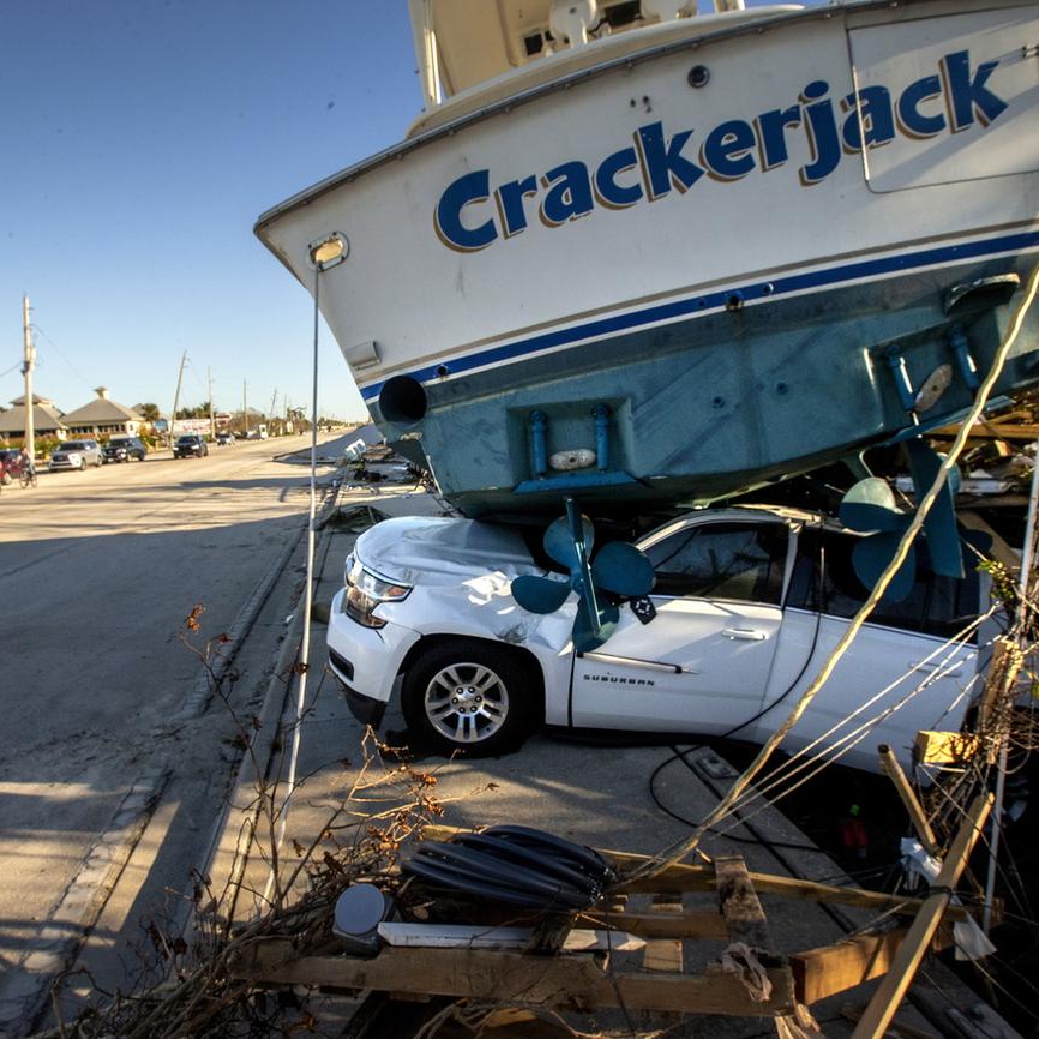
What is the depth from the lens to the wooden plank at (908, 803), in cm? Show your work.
Edge pixels: (880, 745), (936, 853)
Real size across the line of sight ≈ 38.7 cm
Size in pixels = √((936 - 880)² + (853 - 745)²) = 122 px
Focal length ≈ 720 px
Depth = focal length × real size / size in pixels = 720 × 38.7 / 122 = 228.4 cm
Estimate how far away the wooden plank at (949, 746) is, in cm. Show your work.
Edge pixels: (912, 749), (976, 750)
Real size across the line of sight ≈ 21.5 cm
Size in pixels = √((976 - 912)² + (750 - 749)²) = 64 px
Depth = focal length × real size / size in pixels = 720 × 21.5 / 64 = 241.9 cm
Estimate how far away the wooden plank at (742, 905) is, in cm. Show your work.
Edge pixels: (730, 856), (762, 954)
Real size across the line of sight ≈ 27.1 cm
Size in pixels = √((762 - 730)² + (954 - 856)²) = 103 px
Depth = focal length × real size / size in pixels = 720 × 27.1 / 103 = 189.4 cm
